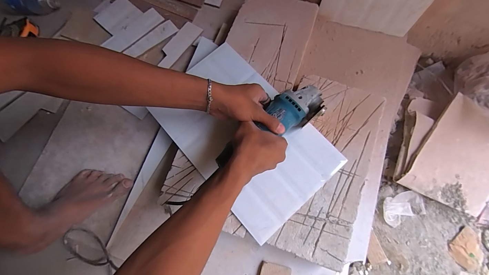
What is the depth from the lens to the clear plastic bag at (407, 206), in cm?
64.0
